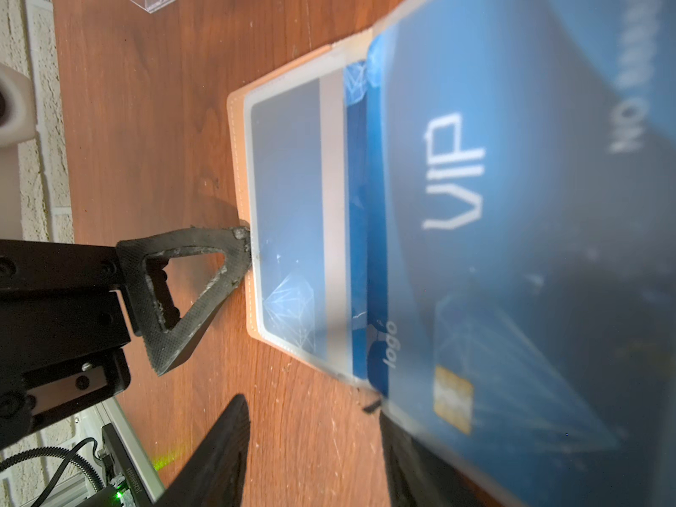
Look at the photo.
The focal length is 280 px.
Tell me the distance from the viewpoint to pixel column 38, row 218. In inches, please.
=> I'd estimate 15.7 inches.
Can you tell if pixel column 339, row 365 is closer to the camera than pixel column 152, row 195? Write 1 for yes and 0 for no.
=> 1
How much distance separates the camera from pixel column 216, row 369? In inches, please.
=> Its depth is about 6.3 inches.
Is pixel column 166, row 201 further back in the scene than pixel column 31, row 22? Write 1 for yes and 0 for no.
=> 0
